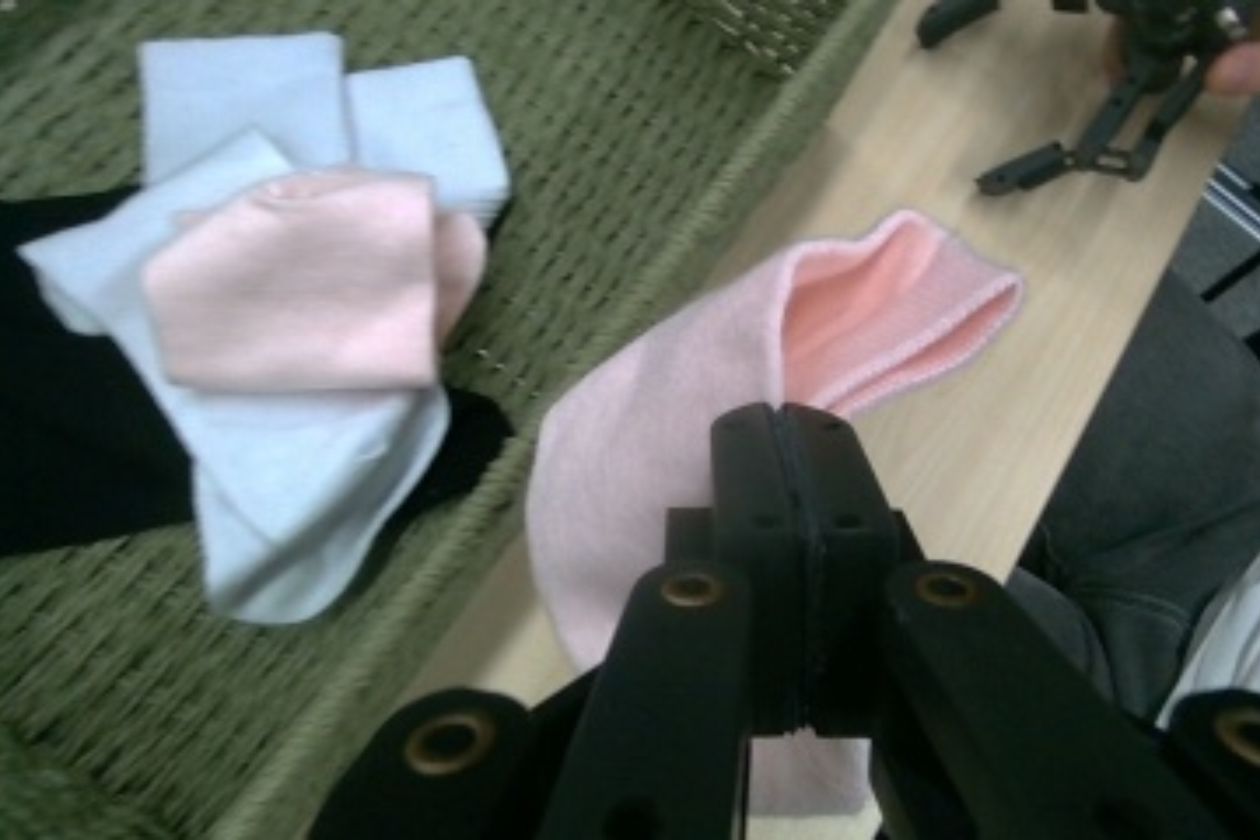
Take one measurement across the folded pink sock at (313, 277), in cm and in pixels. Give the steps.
Actual span ≈ 6.5 cm
Opposite edges: (309, 173), (318, 390)
Span in the image = √((318 − 309)² + (390 − 173)²) = 217 px
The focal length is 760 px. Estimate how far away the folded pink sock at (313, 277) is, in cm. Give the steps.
Depth = focal length × actual span / span in the image = 760 × 6.5 / 217 = 22.8 cm
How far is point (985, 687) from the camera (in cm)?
5.9
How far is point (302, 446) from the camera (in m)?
0.24
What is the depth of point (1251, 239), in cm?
120.2
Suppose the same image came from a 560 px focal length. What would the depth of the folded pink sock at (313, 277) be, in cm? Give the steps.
Depth = focal length × actual span / span in the image = 560 × 6.5 / 217 = 16.8 cm
